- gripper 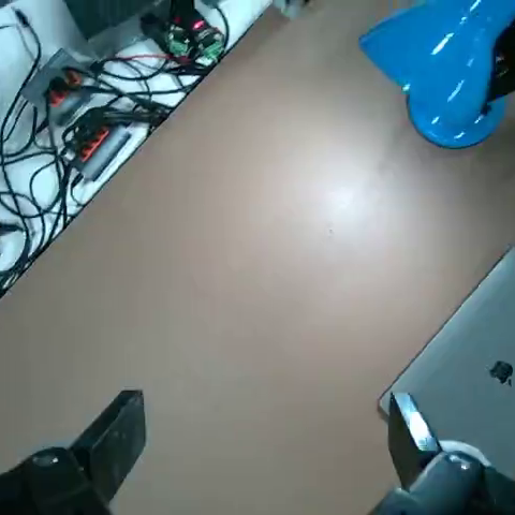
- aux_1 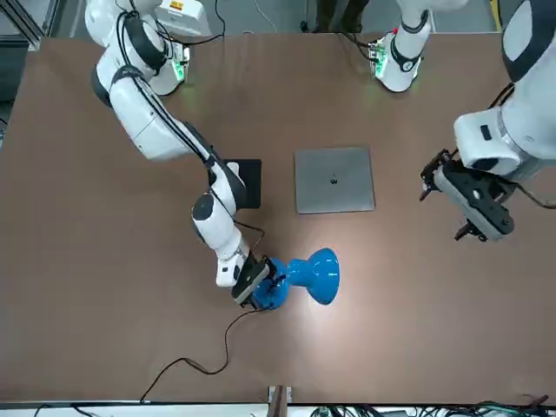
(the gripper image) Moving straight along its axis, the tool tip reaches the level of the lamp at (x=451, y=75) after 6.6 inches.
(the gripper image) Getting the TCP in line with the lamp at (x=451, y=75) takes 4.8 inches right and 6.6 inches up.
